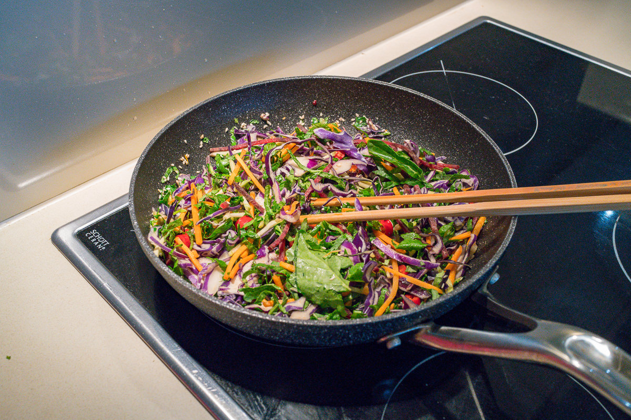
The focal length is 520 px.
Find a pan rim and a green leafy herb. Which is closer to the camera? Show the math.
Pan rim: pixel (321, 324), depth ~ 30.4 cm
Green leafy herb: pixel (319, 276), depth ~ 35.3 cm
Comparison: 30.4 < 35.3
Closer: pan rim
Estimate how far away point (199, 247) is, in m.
0.387
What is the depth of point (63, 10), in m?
0.385
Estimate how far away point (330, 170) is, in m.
0.432
